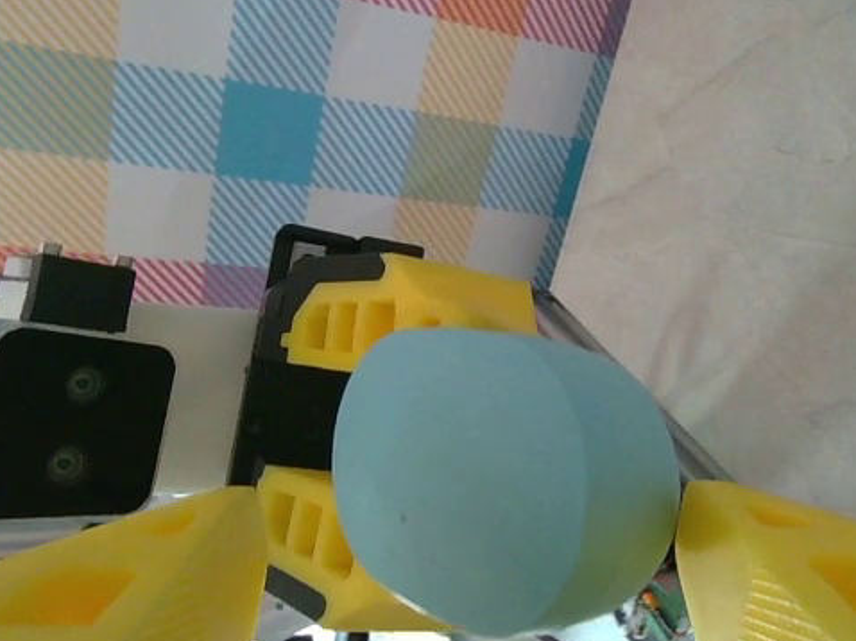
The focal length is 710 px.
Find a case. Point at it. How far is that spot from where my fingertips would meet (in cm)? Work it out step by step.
Where the fingertips would meet: pixel (468, 520), depth ≈ 9.3 cm
Case: pixel (502, 477), depth ≈ 8.7 cm
Forward = object depth − fingertip depth = 8.7 − 9.3 = -0.6 cm
Right of the fingertips ≈ 0.4 cm
Down from the fingertips ≈ -0.8 cm
Distance = √(forward² + right² + down²) = √((-0.6)² + 0.4² + (-0.8)²) = 1.1 cm
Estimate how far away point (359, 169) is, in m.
0.68
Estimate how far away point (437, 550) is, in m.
0.09
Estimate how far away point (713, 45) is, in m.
0.53
